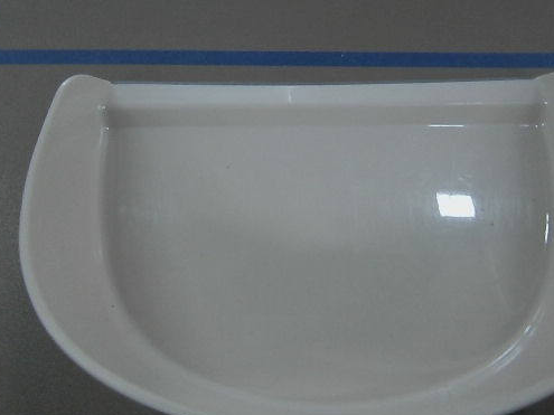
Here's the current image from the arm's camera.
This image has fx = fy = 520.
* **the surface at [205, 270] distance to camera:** 0.223 m.
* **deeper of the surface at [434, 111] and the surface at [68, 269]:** The surface at [434, 111].
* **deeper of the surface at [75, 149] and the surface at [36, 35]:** The surface at [36, 35].
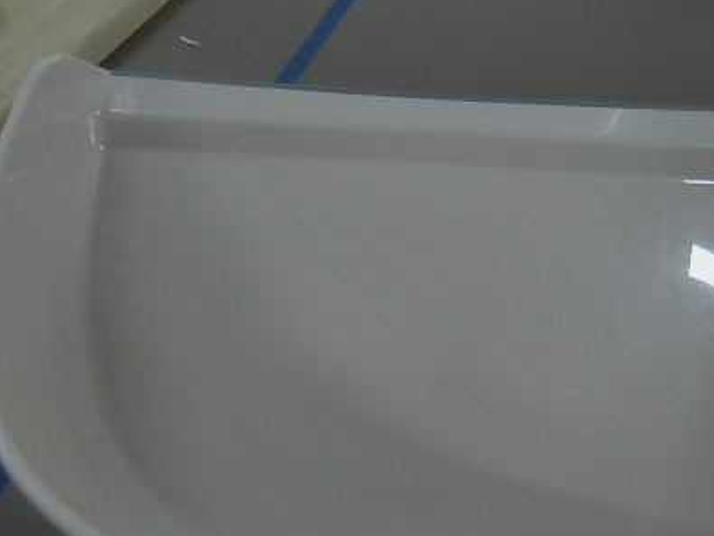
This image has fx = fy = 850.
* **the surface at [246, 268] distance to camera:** 0.249 m.
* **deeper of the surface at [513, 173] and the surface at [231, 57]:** The surface at [231, 57].
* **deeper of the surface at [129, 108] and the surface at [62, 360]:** The surface at [129, 108].
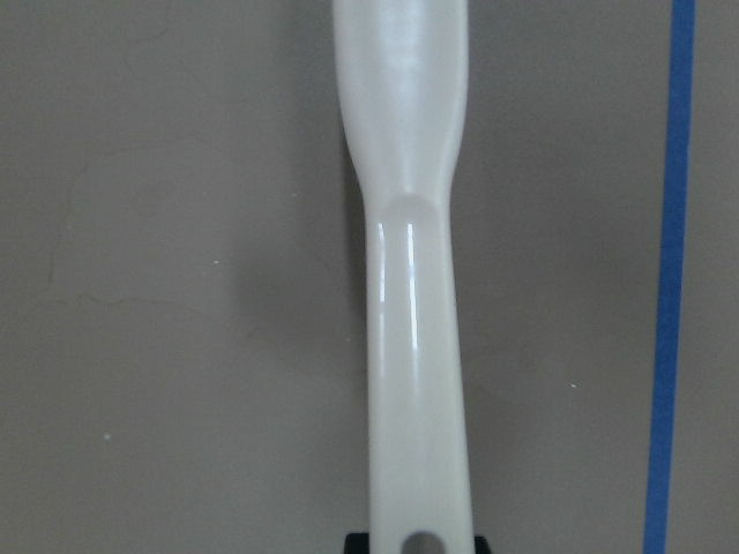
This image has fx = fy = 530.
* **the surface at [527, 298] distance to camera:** 0.243 m.
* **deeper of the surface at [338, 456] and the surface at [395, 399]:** The surface at [338, 456].
